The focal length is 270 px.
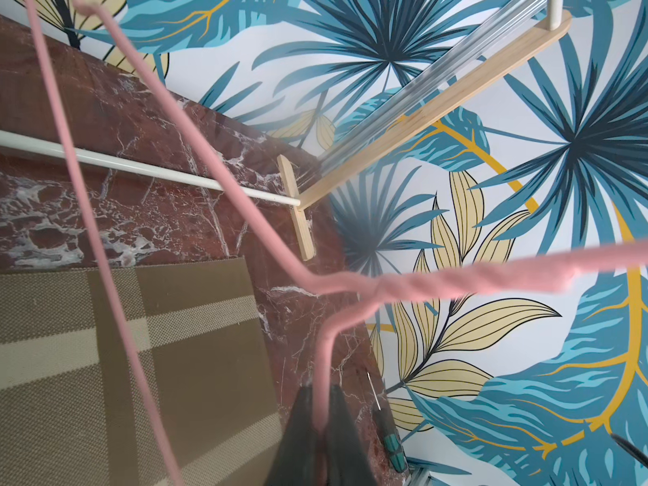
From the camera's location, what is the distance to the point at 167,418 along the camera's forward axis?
0.920ft

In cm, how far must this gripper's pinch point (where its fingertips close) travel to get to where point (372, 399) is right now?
52.3

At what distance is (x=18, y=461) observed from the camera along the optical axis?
198 millimetres

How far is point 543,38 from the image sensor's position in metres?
0.33

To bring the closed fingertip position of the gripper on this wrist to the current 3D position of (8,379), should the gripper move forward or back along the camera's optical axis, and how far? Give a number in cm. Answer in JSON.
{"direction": "forward", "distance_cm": 11.2}

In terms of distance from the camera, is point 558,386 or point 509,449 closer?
point 558,386

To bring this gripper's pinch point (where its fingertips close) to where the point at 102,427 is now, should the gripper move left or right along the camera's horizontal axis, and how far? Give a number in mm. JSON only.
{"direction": "left", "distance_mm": 197}

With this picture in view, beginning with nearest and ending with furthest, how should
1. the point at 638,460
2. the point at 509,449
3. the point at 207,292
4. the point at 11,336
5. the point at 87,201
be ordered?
the point at 11,336
the point at 87,201
the point at 207,292
the point at 638,460
the point at 509,449

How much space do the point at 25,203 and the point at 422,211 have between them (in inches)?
24.66

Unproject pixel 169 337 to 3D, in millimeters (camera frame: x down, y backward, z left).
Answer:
(102, -308, 177)

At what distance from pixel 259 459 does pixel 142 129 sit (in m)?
0.44

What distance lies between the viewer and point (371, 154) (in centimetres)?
46.2

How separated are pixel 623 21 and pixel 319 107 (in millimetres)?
513

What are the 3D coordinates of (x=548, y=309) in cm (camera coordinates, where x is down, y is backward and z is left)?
(10.7, -47.9, -38.7)

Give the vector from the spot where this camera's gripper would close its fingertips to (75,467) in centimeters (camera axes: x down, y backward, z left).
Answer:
(12.3, -12.3, 20.2)

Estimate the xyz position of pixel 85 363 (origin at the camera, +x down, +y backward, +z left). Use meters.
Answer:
(0.103, -0.244, 0.220)

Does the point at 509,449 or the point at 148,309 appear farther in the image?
the point at 509,449

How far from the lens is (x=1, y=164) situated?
0.825 feet

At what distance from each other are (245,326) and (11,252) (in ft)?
0.81

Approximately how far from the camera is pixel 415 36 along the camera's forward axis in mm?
518

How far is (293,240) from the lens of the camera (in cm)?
53.9

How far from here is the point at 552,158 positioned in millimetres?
482

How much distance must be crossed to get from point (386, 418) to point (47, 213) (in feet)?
1.94

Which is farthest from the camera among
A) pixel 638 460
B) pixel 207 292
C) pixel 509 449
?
pixel 509 449

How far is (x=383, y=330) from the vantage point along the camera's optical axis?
2.205 ft

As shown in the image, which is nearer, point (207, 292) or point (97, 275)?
point (97, 275)

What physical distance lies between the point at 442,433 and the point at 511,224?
42.6 centimetres
